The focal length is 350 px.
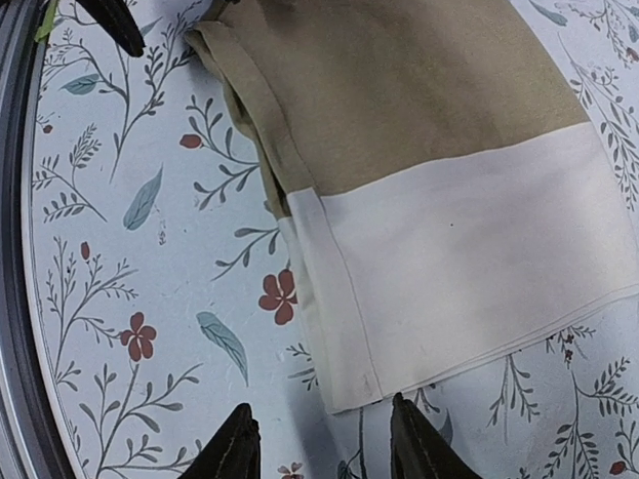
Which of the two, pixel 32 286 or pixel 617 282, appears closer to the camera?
pixel 617 282

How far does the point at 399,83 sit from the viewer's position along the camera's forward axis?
0.438 feet

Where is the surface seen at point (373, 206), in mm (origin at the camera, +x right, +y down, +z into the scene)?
(20, -12, 128)

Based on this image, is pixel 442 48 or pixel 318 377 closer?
pixel 318 377

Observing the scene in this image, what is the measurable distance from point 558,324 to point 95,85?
25.6 cm

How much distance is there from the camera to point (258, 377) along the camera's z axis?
120mm

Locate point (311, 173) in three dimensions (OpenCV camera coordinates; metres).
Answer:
(-0.003, -0.025, 0.130)

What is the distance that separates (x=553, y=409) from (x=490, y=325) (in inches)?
1.89

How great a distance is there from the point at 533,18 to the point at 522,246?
0.452 ft

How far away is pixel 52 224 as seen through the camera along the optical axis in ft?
0.461

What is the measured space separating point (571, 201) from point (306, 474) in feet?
0.508

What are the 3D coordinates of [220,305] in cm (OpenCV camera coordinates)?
(-3.7, 2.5, 12.6)

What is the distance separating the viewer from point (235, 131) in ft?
0.463

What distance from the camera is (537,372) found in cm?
11.1

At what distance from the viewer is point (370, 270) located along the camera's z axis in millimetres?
125

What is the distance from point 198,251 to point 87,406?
0.297 feet

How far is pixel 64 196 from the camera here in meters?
0.143

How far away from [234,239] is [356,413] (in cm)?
7.9

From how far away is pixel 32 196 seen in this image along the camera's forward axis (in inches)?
5.73

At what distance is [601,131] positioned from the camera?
12.9 cm
